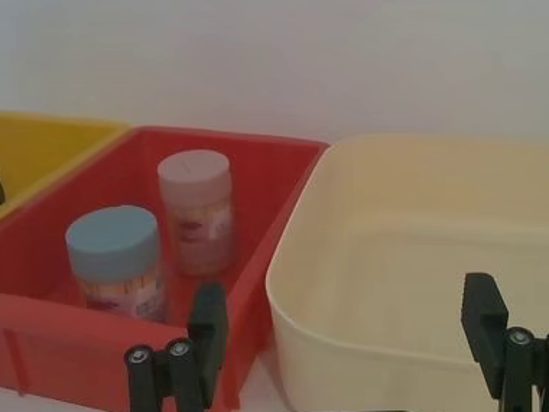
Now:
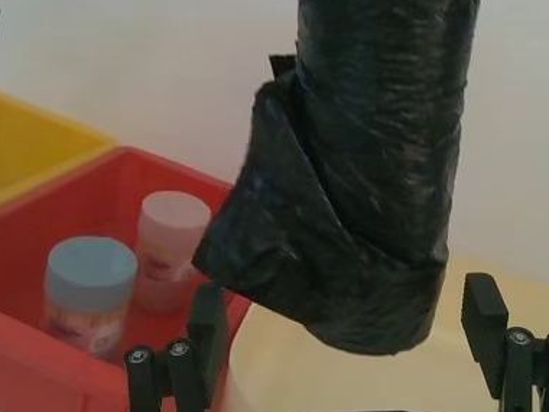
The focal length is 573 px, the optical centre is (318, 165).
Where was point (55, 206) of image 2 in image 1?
[78, 196]
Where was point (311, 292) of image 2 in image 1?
moved
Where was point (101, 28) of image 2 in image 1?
[87, 21]
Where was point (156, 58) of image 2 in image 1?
[147, 34]
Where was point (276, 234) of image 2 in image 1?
moved
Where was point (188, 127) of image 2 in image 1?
[198, 95]
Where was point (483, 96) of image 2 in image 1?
out of view
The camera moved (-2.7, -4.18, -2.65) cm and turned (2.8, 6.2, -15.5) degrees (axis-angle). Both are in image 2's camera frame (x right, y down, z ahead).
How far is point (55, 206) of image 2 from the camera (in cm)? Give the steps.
Same point in image 1: (78, 196)
Lens distortion: small
Corrected for the turn = (78, 196) rotated by (-2.8, -6.2, 15.5) degrees = (-2, 149)
Disparity in x = -2 − 55 = -57 px
Pixels from centre = -2 − 318 = -320 px
Depth = (focal length × move right − pixels from centre × move ahead) / disparity = (573 × (-2.7) − (-320) × (-2.65)) / (-57) = (-1547.1 − 848) / (-57) = -2395.1 / (-57) = 42.0 cm
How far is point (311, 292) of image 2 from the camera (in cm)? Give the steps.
Same point in image 1: it moved, so can't triangulate
Depth by eye ≈ 15.7 cm
